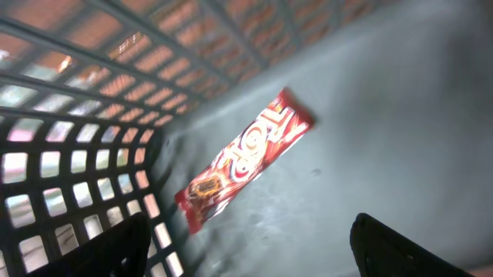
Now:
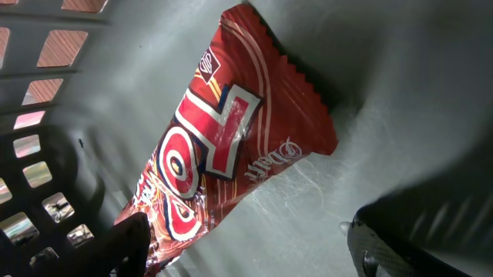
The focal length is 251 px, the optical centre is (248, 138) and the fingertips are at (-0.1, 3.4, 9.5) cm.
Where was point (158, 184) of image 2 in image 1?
[233, 153]
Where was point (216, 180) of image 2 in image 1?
[271, 142]
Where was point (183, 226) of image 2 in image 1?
[242, 174]
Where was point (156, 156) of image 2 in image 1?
[239, 138]
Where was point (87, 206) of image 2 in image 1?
[154, 184]
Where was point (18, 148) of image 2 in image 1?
[143, 136]
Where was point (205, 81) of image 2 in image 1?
[276, 105]
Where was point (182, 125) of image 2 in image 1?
[260, 120]
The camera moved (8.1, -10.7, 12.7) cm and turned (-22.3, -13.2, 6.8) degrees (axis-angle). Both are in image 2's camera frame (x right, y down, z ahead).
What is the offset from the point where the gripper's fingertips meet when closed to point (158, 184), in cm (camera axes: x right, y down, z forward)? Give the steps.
In image 1: (233, 153)
Lens distortion: small
Corrected for the turn = (233, 153) rotated by (22.3, 13.2, -6.8) degrees = (289, 50)
Disparity in y = 50 - 184 = -134 px
Pixels from centre = 50 - 138 = -88 px
Depth = (focal length × move down - pixels from centre × move ahead) / disparity = (251 × (-10.7) - (-88) × 12.7) / (-134) = (-2685.7 - (-1117.6)) / (-134) = -1568.1 / (-134) = 11.7 cm
Right of the camera = (x - centre x) × depth / focal length = (158 - 248) × 11.7 / 251 = -4.2 cm
Down from the camera = (y - centre y) × depth / focal length = (184 - 138) × 11.7 / 251 = 2.1 cm
Offset = (right, down, depth) - fingertips = (-4.2, 2.1, 11.7) - (-0.1, 3.4, 9.5) = (-4.1, -1.3, 2.2) cm
Between the fingers? no
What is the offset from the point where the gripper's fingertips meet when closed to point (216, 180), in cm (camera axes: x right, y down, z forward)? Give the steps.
In image 1: (271, 142)
Lens distortion: small
Corrected for the turn = (271, 142) rotated by (22.3, 13.2, -6.8) degrees = (331, 30)
Disparity in y = 30 - 180 = -150 px
Pixels from centre = 30 - 138 = -108 px
Depth = (focal length × move down - pixels from centre × move ahead) / disparity = (251 × (-10.7) - (-108) × 12.7) / (-150) = (-2685.7 - (-1371.6)) / (-150) = -1314.1 / (-150) = 8.8 cm
Right of the camera = (x - centre x) × depth / focal length = (216 - 248) × 8.8 / 251 = -1.1 cm
Down from the camera = (y - centre y) × depth / focal length = (180 - 138) × 8.8 / 251 = 1.5 cm
Offset = (right, down, depth) - fingertips = (-1.1, 1.5, 8.8) - (-0.1, 3.4, 9.5) = (-1.0, -1.9, -0.7) cm
Between the fingers? no
